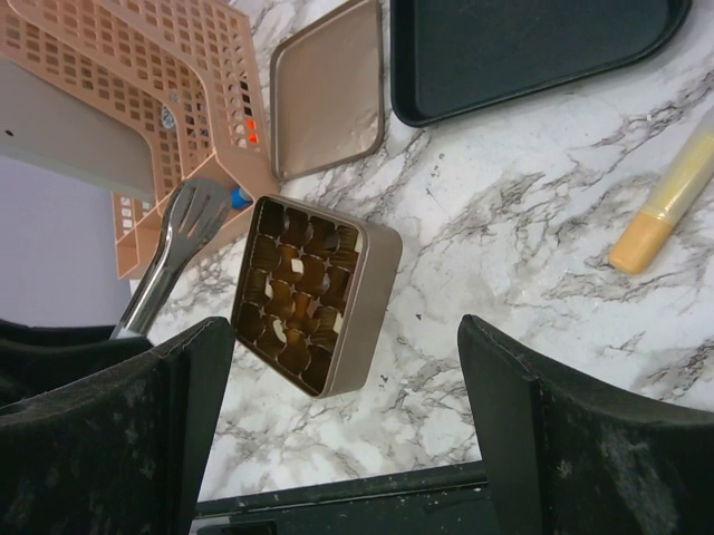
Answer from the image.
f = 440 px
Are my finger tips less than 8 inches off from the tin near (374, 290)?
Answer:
no
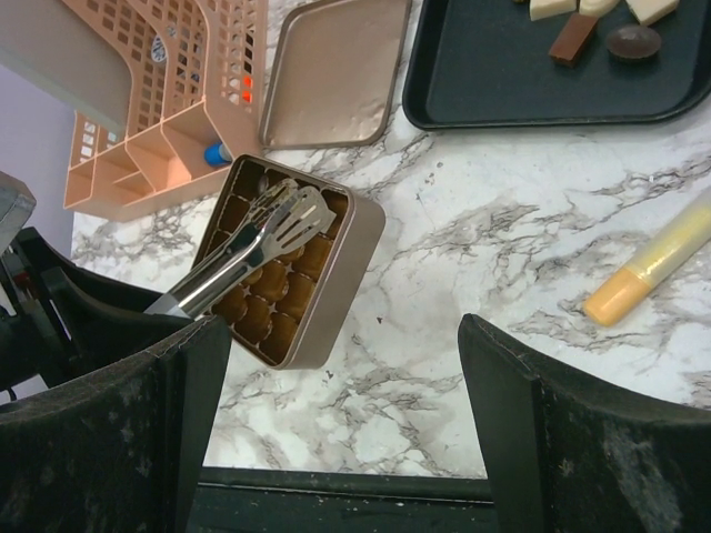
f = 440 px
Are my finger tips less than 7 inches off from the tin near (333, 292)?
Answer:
no
